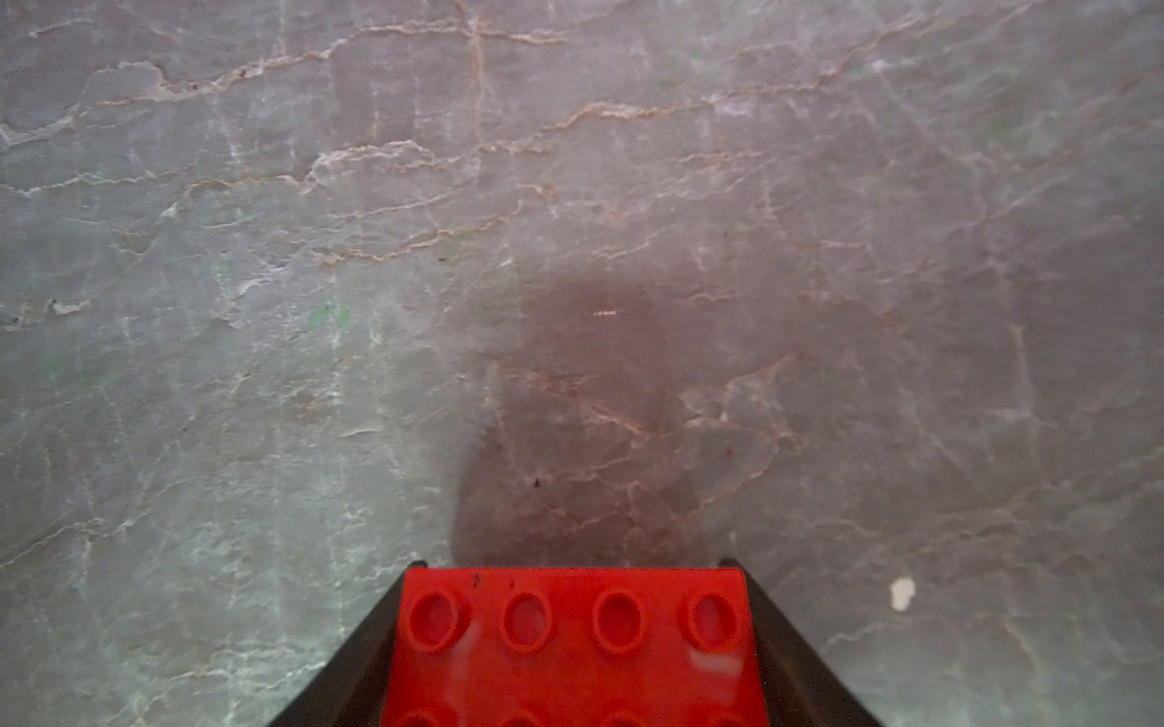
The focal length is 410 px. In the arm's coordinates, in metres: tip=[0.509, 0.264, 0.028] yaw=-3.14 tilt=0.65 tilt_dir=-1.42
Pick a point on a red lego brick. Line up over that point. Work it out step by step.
Red lego brick: at (523, 647)
Where the gripper would land: (577, 588)
Offset right in the image: about -0.006 m
Offset up in the image: about 0.000 m
Image right, in the arm's axes = (cos(yaw), sin(yaw)) = (cos(-3.14), sin(-3.14)) = (-1.000, -0.002)
Image up, in the arm's axes = (-sin(yaw), cos(yaw)) = (0.002, -1.000)
Move = offset right * image right + offset up * image up = -0.006 * (-1.000, -0.002) + 0.000 * (0.002, -1.000) = (0.006, 0.000) m
Goal = tip + move = (0.509, 0.264) + (0.006, 0.000) = (0.515, 0.264) m
Length of the move = sqrt(0.006^2 + 0.000^2) = 0.006 m
Lined up before the move (within 0.02 m)? 0.006 < 0.02, so yes
